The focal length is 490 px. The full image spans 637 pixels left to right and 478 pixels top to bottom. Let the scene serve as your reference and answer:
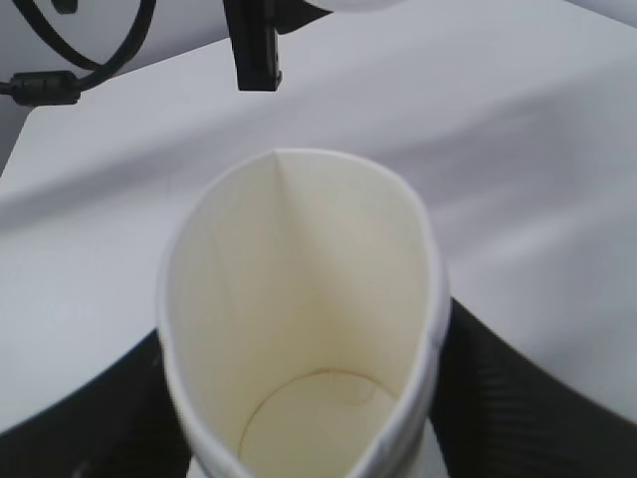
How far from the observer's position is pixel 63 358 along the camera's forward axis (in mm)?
302

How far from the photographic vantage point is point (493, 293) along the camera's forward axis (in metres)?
0.259

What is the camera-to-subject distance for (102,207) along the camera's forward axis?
424 millimetres

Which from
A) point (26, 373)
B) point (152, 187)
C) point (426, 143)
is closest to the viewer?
point (26, 373)

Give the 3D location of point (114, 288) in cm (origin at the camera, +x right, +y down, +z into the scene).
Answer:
(-14.3, 4.7, 34.0)

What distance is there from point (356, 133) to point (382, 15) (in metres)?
0.258

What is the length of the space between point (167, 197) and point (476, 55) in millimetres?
308

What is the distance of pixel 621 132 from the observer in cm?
32.7

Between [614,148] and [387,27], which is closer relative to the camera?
[614,148]

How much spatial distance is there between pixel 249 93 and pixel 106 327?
0.300 meters

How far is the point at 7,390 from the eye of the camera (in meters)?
0.294

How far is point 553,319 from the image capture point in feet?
0.787

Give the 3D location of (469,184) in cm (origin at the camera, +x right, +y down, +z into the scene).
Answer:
(9.9, -2.4, 32.6)

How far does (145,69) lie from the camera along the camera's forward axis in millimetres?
664

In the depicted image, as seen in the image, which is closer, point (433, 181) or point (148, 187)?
point (433, 181)

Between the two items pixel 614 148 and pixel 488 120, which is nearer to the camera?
pixel 614 148

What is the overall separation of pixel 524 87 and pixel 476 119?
2.16 inches

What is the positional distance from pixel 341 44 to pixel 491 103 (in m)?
0.228

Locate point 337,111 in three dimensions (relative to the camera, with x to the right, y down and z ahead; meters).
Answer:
(0.016, -0.100, 0.446)

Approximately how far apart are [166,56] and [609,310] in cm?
62.6

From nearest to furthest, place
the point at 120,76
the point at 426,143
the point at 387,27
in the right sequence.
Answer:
the point at 426,143, the point at 387,27, the point at 120,76

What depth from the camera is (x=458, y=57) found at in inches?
18.23

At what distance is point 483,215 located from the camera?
302 millimetres
